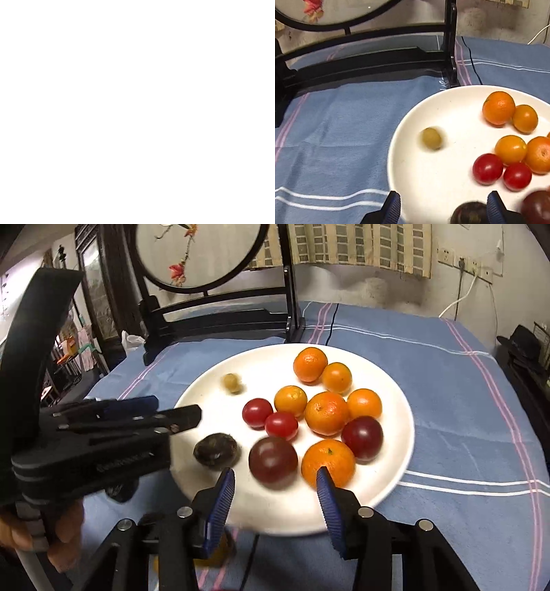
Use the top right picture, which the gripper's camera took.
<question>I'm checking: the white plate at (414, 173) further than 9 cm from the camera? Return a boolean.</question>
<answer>True</answer>
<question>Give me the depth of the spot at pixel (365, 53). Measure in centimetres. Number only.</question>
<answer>32.5</answer>
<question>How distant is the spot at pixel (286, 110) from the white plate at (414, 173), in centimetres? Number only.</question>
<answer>31.2</answer>
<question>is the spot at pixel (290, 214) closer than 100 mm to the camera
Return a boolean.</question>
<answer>False</answer>
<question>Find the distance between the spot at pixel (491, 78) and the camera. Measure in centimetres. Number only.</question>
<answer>35.6</answer>
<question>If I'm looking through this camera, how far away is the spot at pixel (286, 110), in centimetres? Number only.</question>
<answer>33.8</answer>
